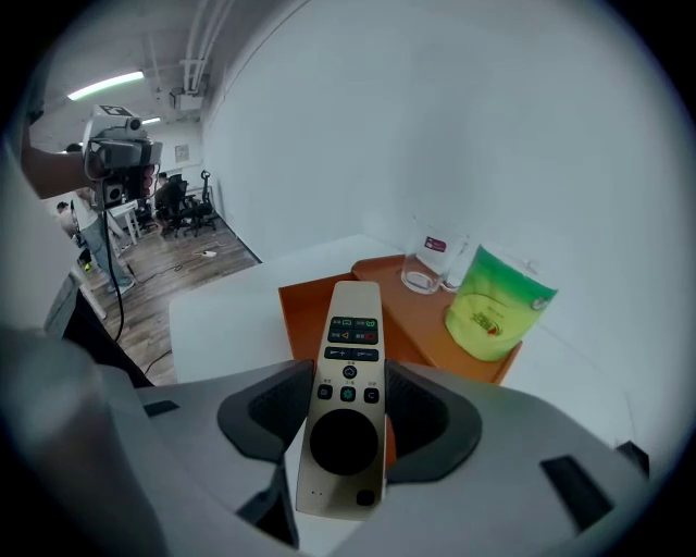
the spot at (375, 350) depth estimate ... 10.4 cm
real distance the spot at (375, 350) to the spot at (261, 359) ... 17.8 cm
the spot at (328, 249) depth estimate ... 48.3 cm
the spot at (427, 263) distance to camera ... 20.6 cm
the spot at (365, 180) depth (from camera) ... 52.4 cm
